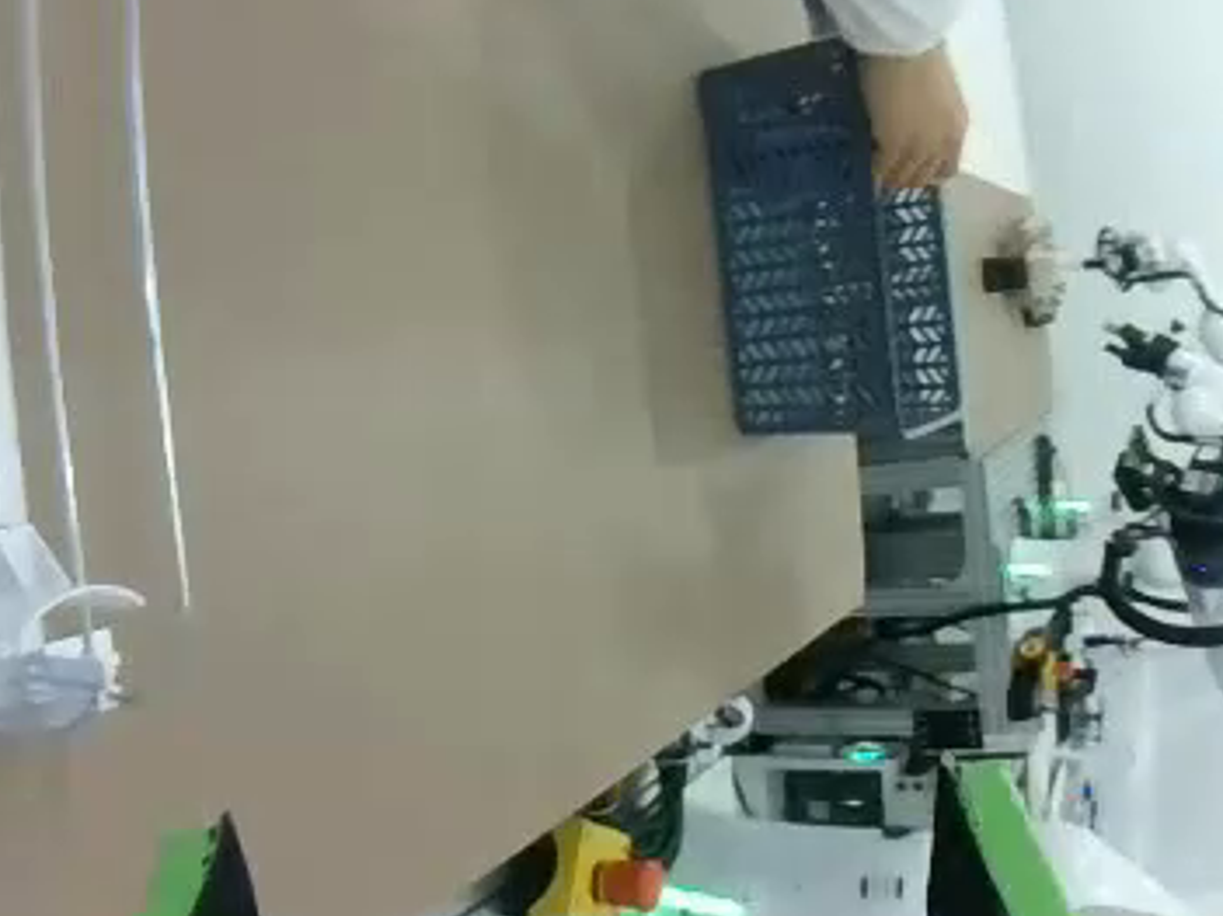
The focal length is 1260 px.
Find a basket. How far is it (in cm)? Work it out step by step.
Pixel: (834, 269)
Endpoints: (807, 48), (852, 428)
Span in pixels = sqrt((852 - 807)^2 + (428 - 48)^2) = 383 px
True span: about 27.6 cm
Distance from the camera = focal length * true span / span in pixels = 1260 * 27.6 / 383 = 90.8 cm
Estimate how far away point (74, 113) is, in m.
0.412
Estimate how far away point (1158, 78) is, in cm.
372.5
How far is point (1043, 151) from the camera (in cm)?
395.8
